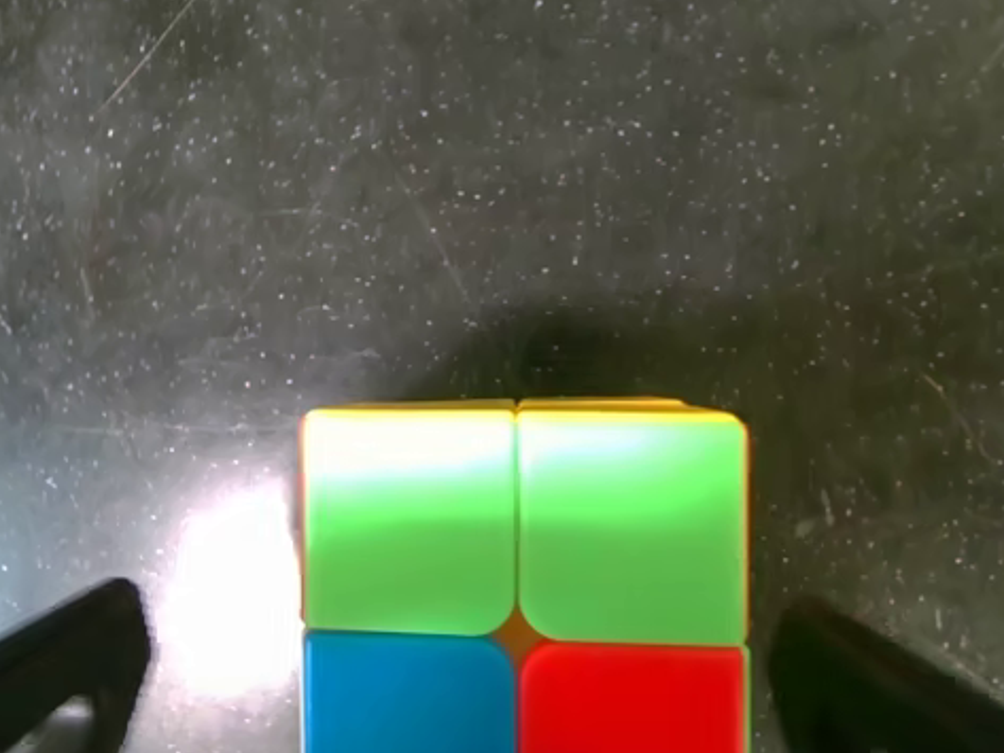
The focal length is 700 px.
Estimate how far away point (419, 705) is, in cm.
7.9
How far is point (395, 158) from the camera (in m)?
0.133
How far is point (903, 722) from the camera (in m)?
0.069
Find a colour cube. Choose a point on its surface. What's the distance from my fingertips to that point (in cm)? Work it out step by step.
Where the fingertips would meet: at (461, 600), depth ≈ 9.9 cm
Colour cube: at (527, 529), depth ≈ 7.8 cm
Ahead = object depth - fingertip depth = 7.8 - 9.9 = -2.1 cm
Right of the fingertips ≈ 0.7 cm
Down from the fingertips ≈ -1.5 cm
Total distance = √(ahead² + right² + down²) = √((-2.1)² + 0.7² + (-1.5)²) = 2.7 cm
